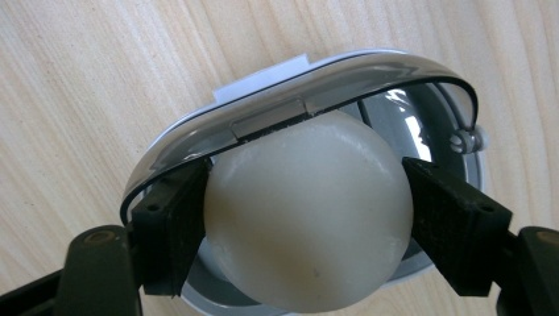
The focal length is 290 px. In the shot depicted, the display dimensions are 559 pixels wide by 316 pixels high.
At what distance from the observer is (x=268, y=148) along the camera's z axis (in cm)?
7.6

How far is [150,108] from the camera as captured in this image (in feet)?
0.469

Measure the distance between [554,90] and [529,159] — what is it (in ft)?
0.121

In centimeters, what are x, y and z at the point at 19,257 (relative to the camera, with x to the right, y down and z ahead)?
(-15.2, 5.9, 16.7)

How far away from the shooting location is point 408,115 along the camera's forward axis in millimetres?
125

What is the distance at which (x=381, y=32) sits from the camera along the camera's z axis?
134 millimetres

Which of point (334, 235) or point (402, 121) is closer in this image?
point (334, 235)

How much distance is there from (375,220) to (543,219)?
15.4 centimetres

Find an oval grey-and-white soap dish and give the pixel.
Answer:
[388,79]

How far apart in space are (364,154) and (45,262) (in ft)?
0.641

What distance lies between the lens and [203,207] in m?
0.088

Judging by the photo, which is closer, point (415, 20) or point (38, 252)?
point (415, 20)

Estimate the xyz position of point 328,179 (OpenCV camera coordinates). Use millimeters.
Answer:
(13, 6, 76)

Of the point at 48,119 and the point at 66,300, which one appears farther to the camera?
the point at 48,119

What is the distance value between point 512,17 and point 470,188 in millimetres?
110

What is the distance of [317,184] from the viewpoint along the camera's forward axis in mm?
76

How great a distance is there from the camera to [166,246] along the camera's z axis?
6.7 cm

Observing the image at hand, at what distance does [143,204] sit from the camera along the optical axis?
6.9 cm
